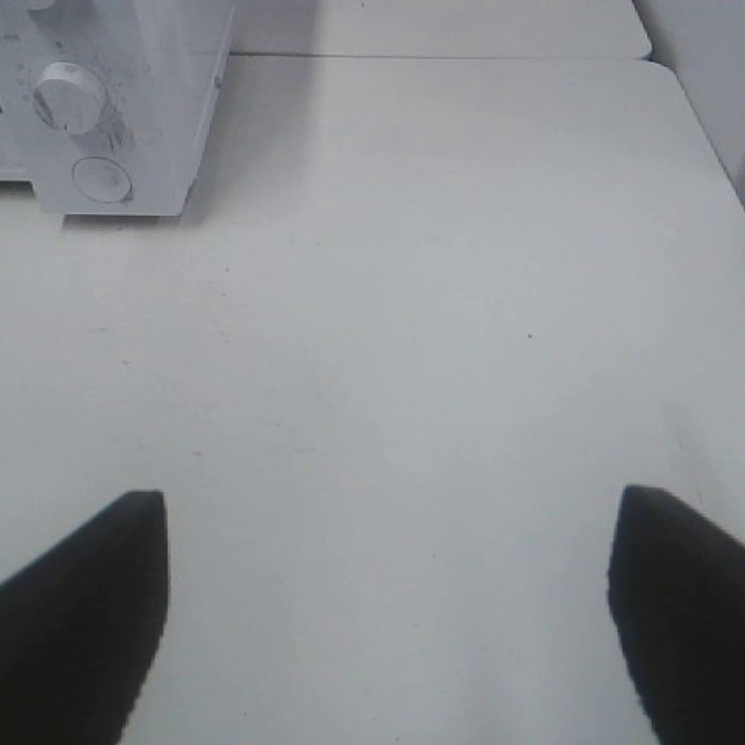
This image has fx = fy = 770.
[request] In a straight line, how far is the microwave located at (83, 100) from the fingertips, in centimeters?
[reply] 39.9
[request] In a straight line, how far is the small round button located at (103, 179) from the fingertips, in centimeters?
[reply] 44.3
